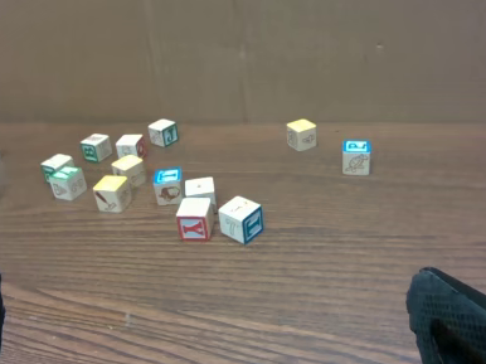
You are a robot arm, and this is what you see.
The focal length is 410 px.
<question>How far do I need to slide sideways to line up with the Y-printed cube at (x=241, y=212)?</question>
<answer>2.3 cm to the right.</answer>
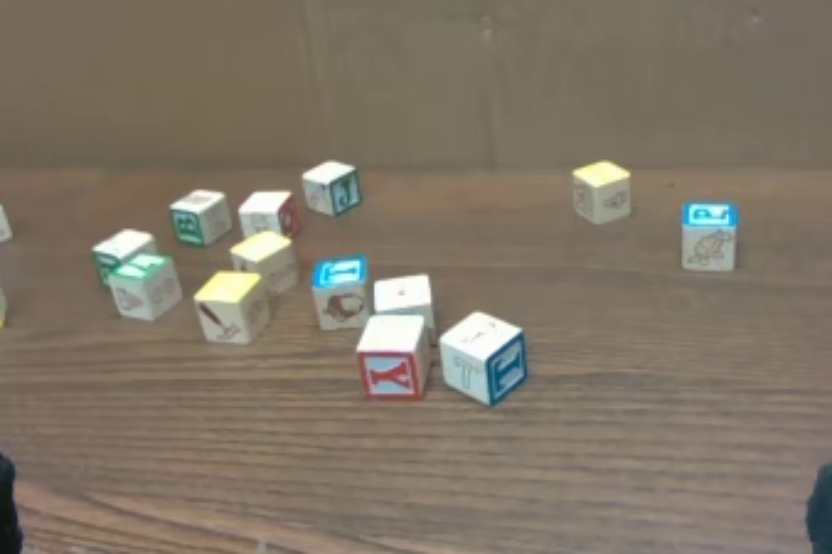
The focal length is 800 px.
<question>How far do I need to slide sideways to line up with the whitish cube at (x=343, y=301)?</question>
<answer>5.2 cm to the left.</answer>
